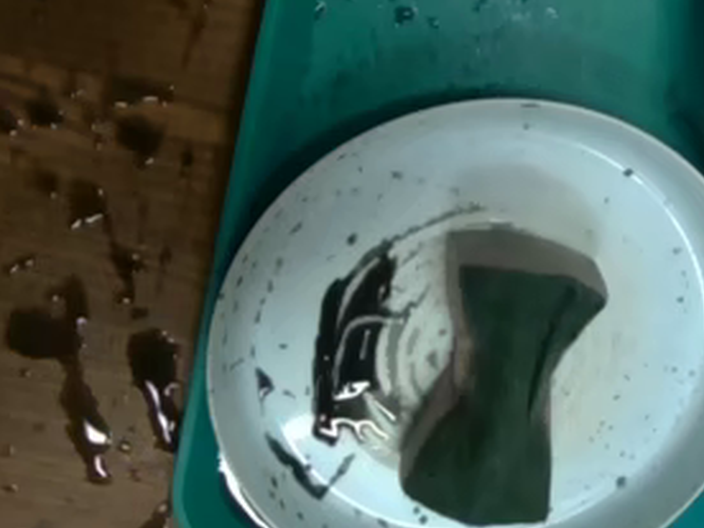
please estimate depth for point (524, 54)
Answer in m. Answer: Looks like 0.25 meters.
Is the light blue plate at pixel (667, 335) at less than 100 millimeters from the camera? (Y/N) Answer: N
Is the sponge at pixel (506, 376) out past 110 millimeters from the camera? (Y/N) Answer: Y
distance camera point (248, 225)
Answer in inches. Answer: That's 10 inches.
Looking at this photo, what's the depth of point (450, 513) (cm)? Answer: About 27 centimeters.
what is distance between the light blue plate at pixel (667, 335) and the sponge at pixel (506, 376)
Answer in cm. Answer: Just about 8 centimeters.
